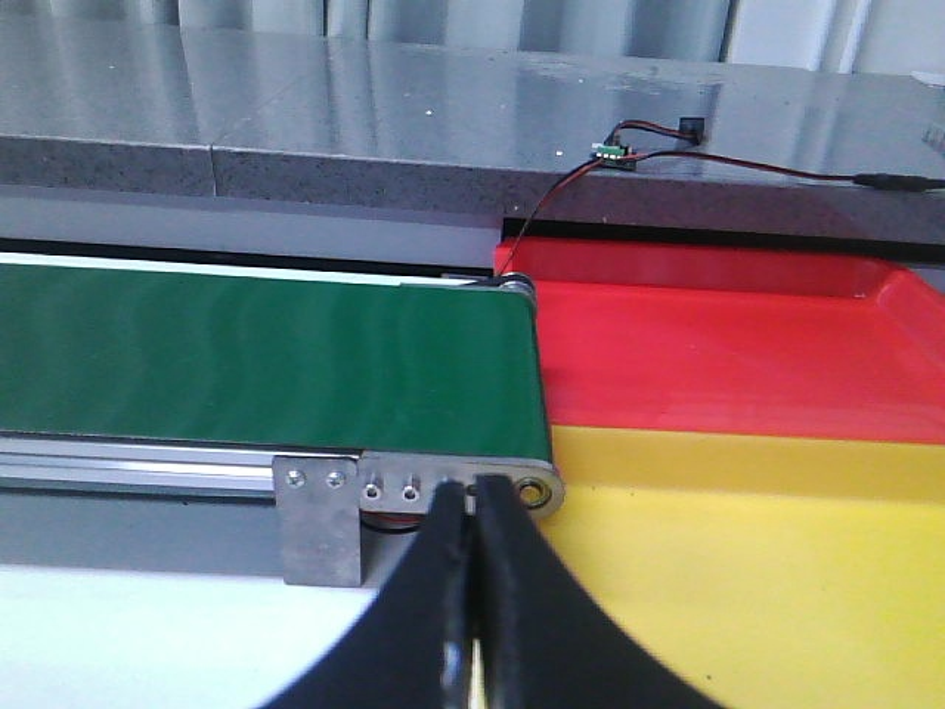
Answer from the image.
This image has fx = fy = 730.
The lateral correction needed for the red tray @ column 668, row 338 is to the right.
The forward distance from the fingertips along the approach axis to the red tray is 38.6 centimetres.
